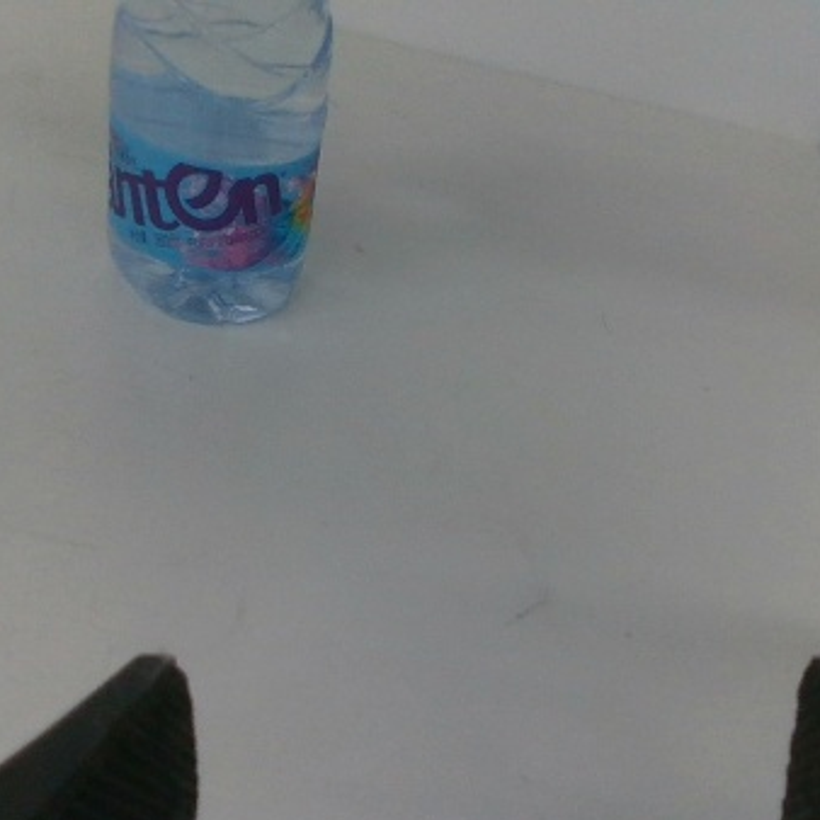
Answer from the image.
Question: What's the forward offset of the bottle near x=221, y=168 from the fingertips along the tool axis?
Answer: About 24.4 centimetres, forward only.

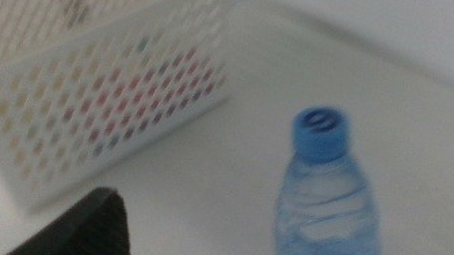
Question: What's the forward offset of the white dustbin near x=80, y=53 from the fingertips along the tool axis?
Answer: About 36.2 centimetres, forward only.

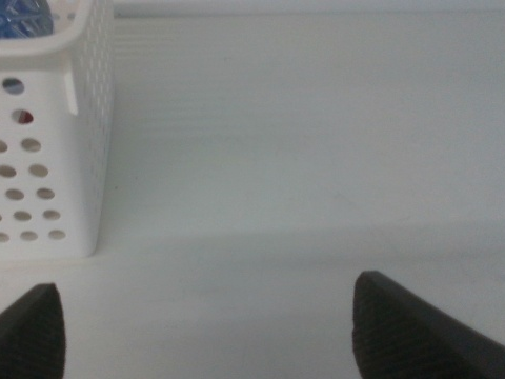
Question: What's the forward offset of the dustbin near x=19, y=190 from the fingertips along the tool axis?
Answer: About 12.3 centimetres, forward only.

